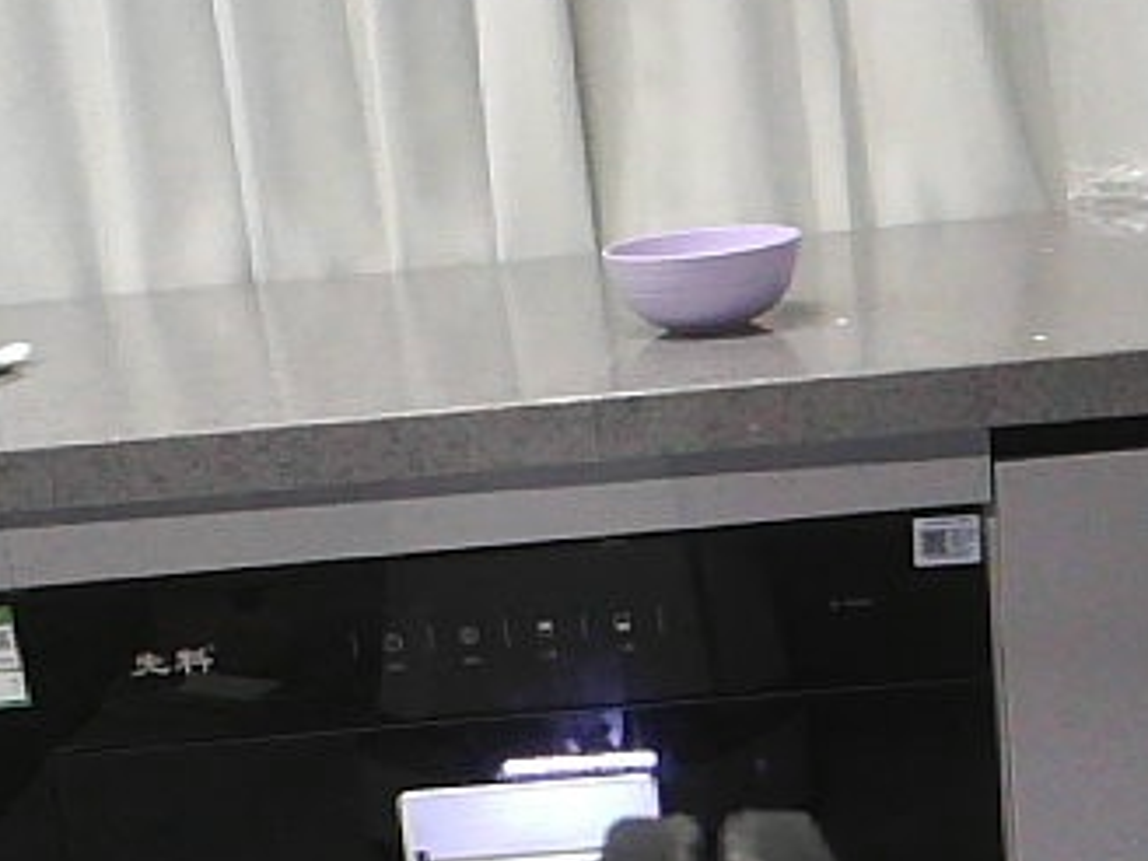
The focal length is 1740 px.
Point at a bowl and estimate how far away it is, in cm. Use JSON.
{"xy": [705, 281], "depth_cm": 109.9}
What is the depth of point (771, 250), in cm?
110.8
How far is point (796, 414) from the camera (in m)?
0.989
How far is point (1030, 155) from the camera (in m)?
1.578
